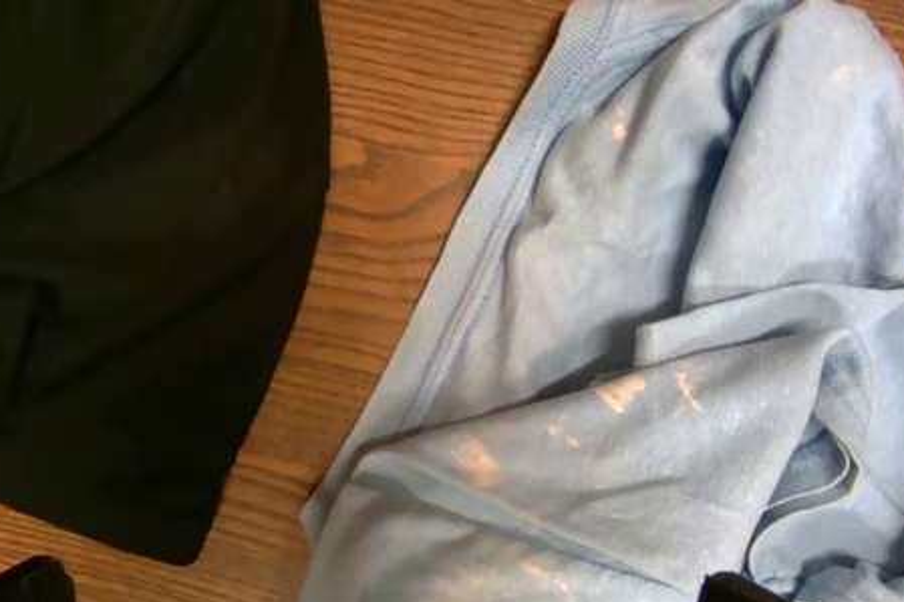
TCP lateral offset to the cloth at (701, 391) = 4 in right
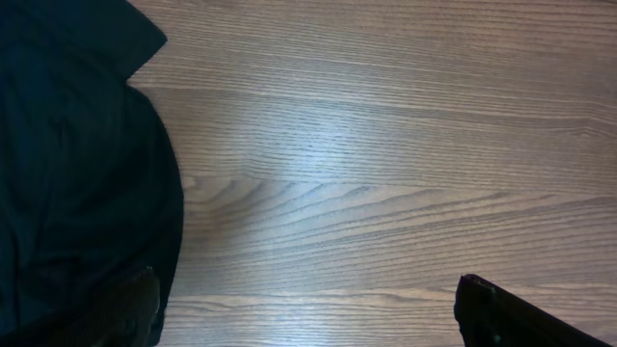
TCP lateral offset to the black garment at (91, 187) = 8 in left
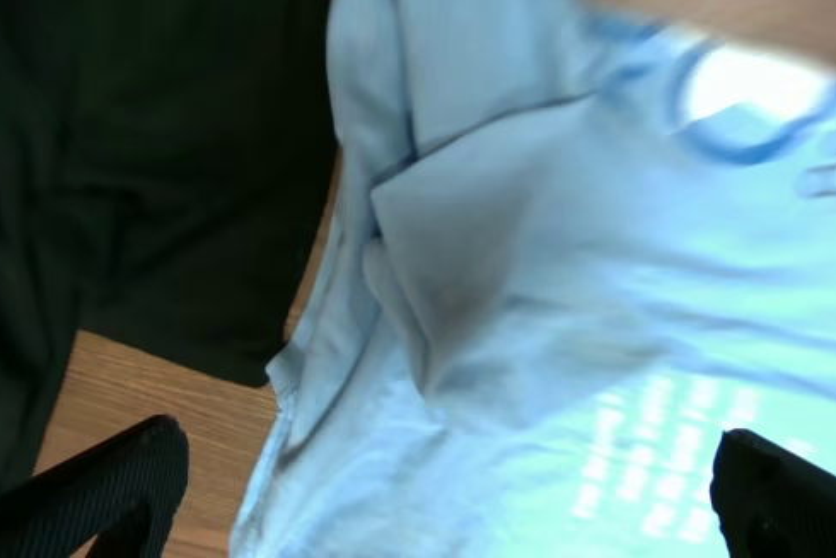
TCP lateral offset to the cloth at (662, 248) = 4 in right
